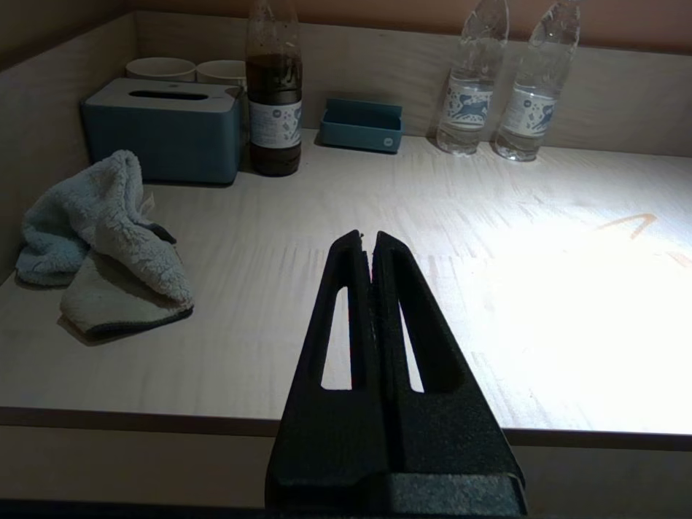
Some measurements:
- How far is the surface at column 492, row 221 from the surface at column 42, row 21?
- ~52.0 cm.
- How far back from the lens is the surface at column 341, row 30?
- ~66.0 cm.
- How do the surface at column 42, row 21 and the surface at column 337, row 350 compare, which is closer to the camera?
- The surface at column 337, row 350.
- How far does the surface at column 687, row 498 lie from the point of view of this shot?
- ~38.6 cm.
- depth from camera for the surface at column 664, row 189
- ~68.5 cm.
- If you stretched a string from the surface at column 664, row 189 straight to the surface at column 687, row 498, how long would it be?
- ~45.0 cm.
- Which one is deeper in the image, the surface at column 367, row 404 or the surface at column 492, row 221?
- The surface at column 492, row 221.
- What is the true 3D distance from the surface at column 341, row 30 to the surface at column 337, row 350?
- ~48.8 cm.
